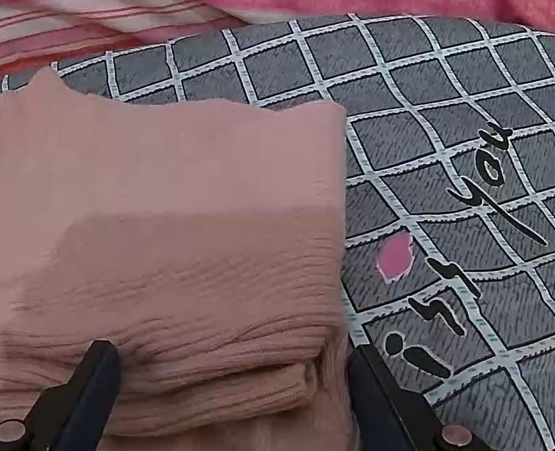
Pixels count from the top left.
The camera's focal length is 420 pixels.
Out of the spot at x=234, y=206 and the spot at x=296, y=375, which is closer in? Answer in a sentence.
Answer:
Pretty sure it's the spot at x=296, y=375.
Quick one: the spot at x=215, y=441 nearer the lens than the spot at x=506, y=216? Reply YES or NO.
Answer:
YES
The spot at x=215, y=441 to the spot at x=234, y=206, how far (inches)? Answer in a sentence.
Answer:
I'd say 3.3 in.
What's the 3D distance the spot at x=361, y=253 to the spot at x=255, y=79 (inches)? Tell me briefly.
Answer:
Just about 5.4 in.
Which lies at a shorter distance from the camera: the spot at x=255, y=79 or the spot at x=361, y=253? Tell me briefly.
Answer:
The spot at x=361, y=253, it seems.
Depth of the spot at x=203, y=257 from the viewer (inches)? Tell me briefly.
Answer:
Around 5.3 in.
